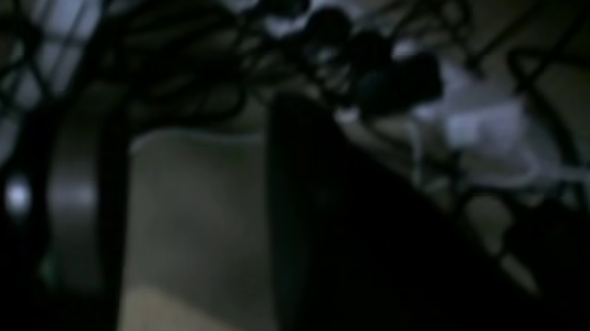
When you look at this photo, can you tell me which of the two, point (207, 202) or the power strip located at (488, 99), is positioned farther away from the camera that took it?
Answer: point (207, 202)
How far from the camera would you say point (17, 71) is in cm?
Answer: 56.5 centimeters
Depth of point (403, 6) from the viewer in cm?
Answer: 57.4 centimeters
Taking depth into account, what's the distance between the power strip located at (488, 99) and point (588, 72) in cm?
Answer: 11.5 centimeters
From where the camera stands, is point (210, 241) or point (417, 27) closer?
Answer: point (417, 27)
How much is the distance from point (403, 6) to point (207, 202) in cm?
Answer: 27.5 centimeters
Report the depth value at point (424, 160). [cm]
Answer: 57.6 centimeters
Now find how far point (210, 241) is from point (17, 71). [cm]
Answer: 27.1 centimeters
